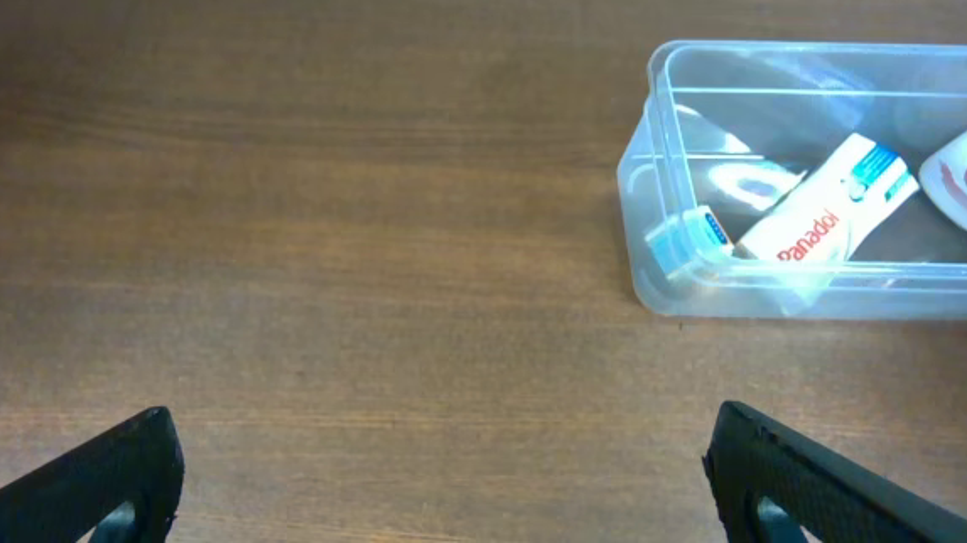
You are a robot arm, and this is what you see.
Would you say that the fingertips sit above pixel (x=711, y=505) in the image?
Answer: Yes.
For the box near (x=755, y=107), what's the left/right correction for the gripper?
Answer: Right by 0.186 m.
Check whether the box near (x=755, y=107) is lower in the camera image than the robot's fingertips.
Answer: No.
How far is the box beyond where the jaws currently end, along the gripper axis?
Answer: 0.266 m.
